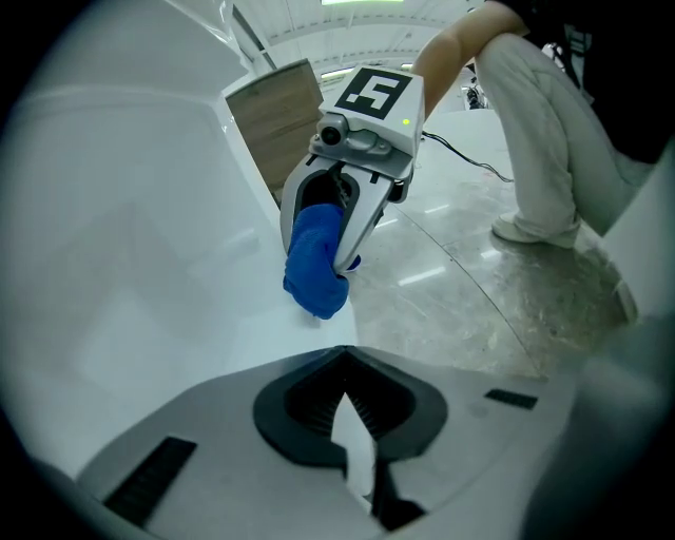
Check which of the spot at pixel <342, 335> and the spot at pixel <350, 172> is farther from the camera.
(a) the spot at pixel <350, 172>
(b) the spot at pixel <342, 335>
(b)
From this vantage point, how far off is the cloth at <313, 264>?
(a) 0.252m
(b) 0.120m
(b)
Say the depth of the spot at pixel <451, 310>.
(a) 0.107m
(b) 0.244m
(c) 0.162m
(d) 0.071m
(b)
I want to know how far the spot at pixel <215, 252> is from the camera.
(a) 0.112m
(b) 0.486m
(c) 0.182m
(d) 0.297m
(c)
Guess how far the spot at pixel <269, 138> is from the lens.
(a) 0.575m
(b) 0.348m
(a)
How much distance separates the camera from the spot at pixel <406, 320>?
(a) 0.535m
(b) 0.131m
(c) 0.065m
(d) 0.264m
(d)
what's the real distance the spot at pixel <215, 252> to the spot at pixel <269, 138>
(a) 1.265m
(b) 3.948m
(c) 0.716m
(d) 2.235m
(c)
